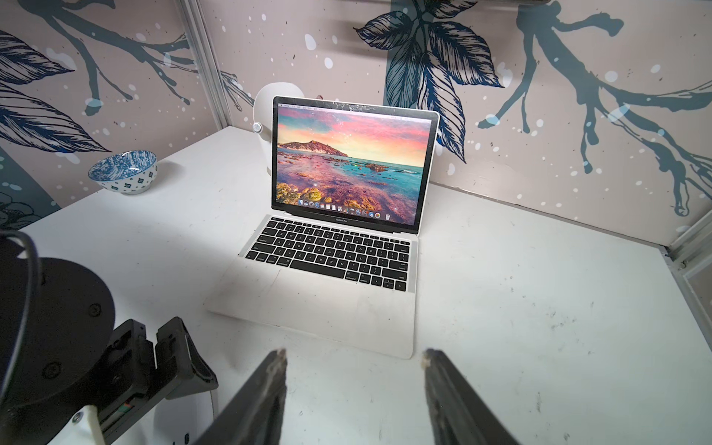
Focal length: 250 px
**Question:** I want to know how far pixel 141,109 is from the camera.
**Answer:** That's 63.6 centimeters.

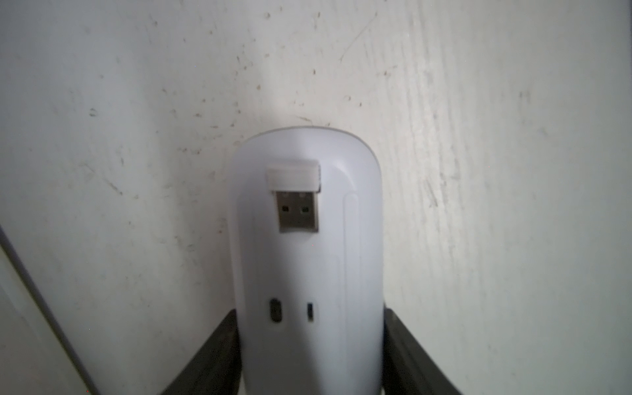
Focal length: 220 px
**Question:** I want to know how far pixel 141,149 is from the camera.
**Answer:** That's 9.6 centimeters.

